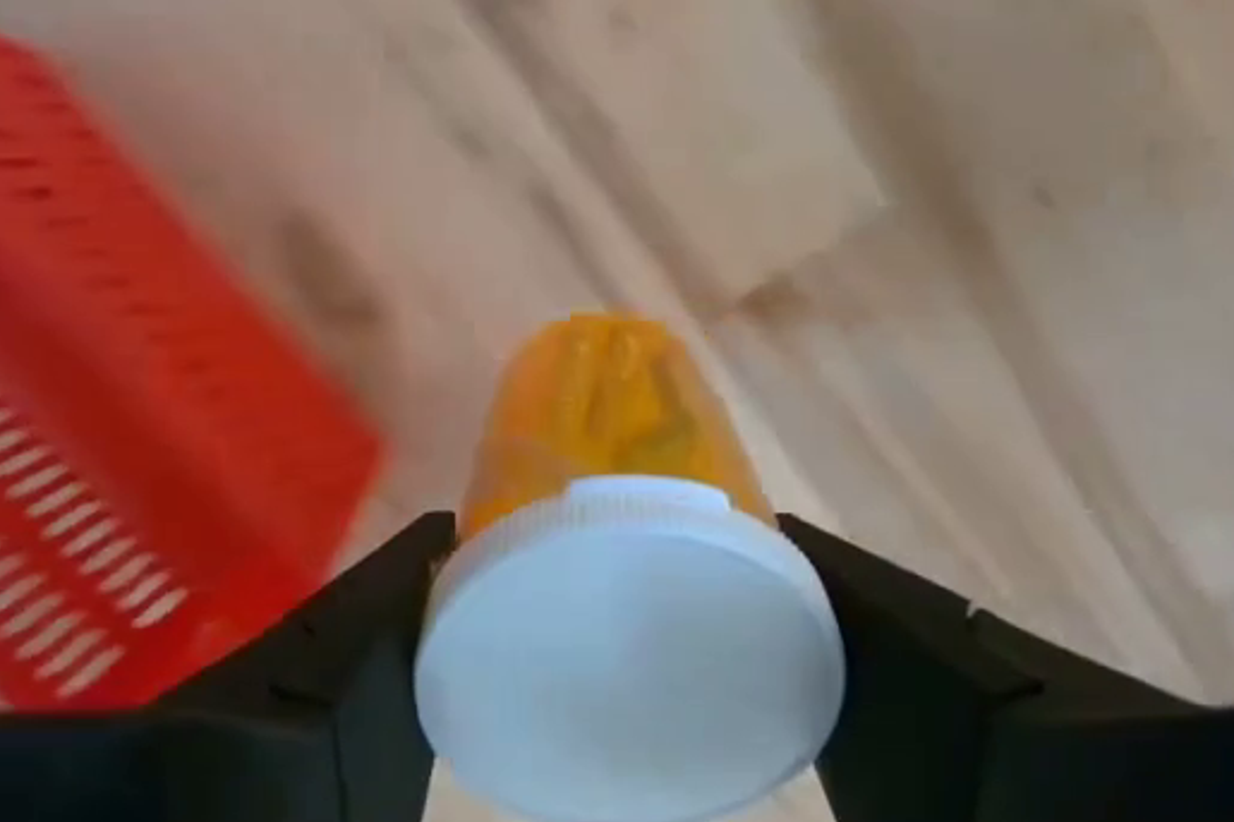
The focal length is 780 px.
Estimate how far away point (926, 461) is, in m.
0.160
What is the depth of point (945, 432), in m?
0.156
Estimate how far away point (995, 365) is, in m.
0.148
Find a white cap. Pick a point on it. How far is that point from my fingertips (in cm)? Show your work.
Where the fingertips would meet: at (620, 542), depth ~ 10.9 cm
White cap: at (631, 667), depth ~ 7.5 cm
Ahead = object depth - fingertip depth = 7.5 - 10.9 = -3.4 cm
Right of the fingertips ~ -0.2 cm
Down from the fingertips ~ 0.6 cm
Total distance = sqrt(ahead**2 + right**2 + down**2) = sqrt((-3.4)**2 + (-0.2)**2 + 0.6**2) = 3.5 cm
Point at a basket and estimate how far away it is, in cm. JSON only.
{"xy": [70, 456], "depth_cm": 22.1}
